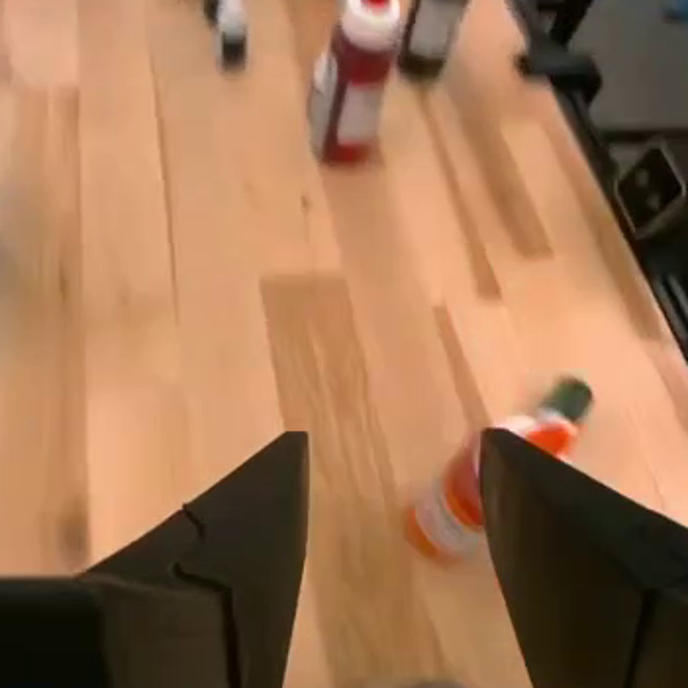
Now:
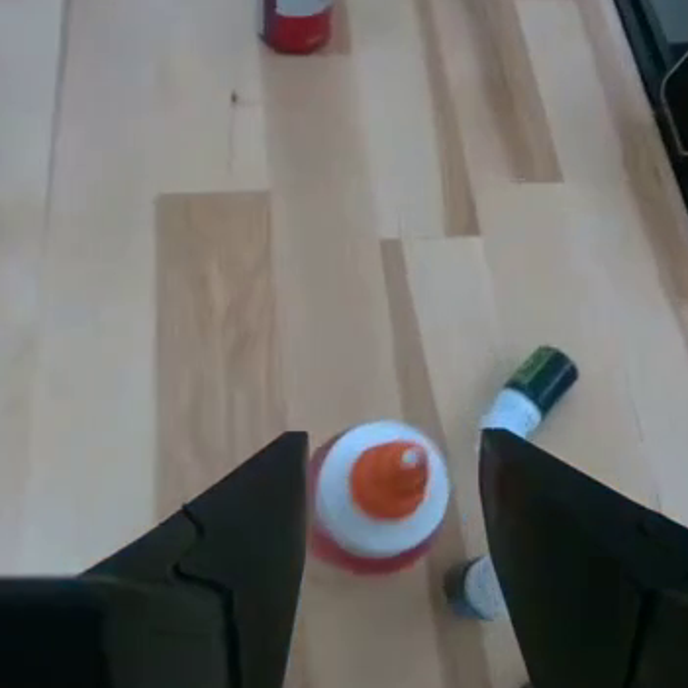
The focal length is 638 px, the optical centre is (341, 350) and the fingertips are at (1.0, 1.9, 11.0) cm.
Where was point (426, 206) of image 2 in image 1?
[460, 280]
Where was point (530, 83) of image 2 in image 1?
[519, 186]
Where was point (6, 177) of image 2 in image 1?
[140, 268]
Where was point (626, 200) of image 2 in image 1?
[601, 269]
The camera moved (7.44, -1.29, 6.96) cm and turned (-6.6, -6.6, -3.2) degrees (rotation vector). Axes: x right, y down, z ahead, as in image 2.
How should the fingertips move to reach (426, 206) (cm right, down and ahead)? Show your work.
In image 1: (460, 280)
Lens distortion: small
Without the rotation = (460, 280) rotated by (6.6, 6.6, 3.2) degrees = (547, 210)
Parallax in x = 547 - 426 = 121 px
Pixels from centre = 547 - 341 = 206 px
Depth = (focal length × move right - pixels from centre × move ahead) / parallax = (638 × 7.44 - 206 × 6.96) / 121 = (4746.72 - 1433.76) / 121 = 3312.96 / 121 = 27.4 cm
Right of the camera = (x - centre x) × depth / focal length = (426 - 341) × 27.4 / 638 = 3.7 cm
Down from the camera = (y - centre y) × depth / focal length = (206 - 350) × 27.4 / 638 = -6.2 cm
From the fingertips = (right, down, depth) - fingertips = (3.7, -6.2, 27.4) - (1.0, 1.9, 11.0) = (2.7, -8.1, 16.4) cm
Between the fingers? no
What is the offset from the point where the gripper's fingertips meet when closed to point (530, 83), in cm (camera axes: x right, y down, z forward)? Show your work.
In image 1: (519, 186)
Lens distortion: small
Without the rotation = (519, 186) rotated by (6.6, 6.6, 3.2) degrees = (622, 109)
Parallax in x = 622 - 530 = 92 px
Pixels from centre = 622 - 341 = 281 px
Depth = (focal length × move right - pixels from centre × move ahead) / parallax = (638 × 7.44 - 281 × 6.96) / 92 = (4746.72 - 1955.76) / 92 = 2790.96 / 92 = 30.3 cm
Right of the camera ≈ 9.1 cm
Down from the camera ≈ -12.8 cm
From the fingertips = (right, down, depth) - fingertips = (9.1, -12.8, 30.3) - (1.0, 1.9, 11.0) = (8.1, -14.7, 19.3) cm
Between the fingers? no
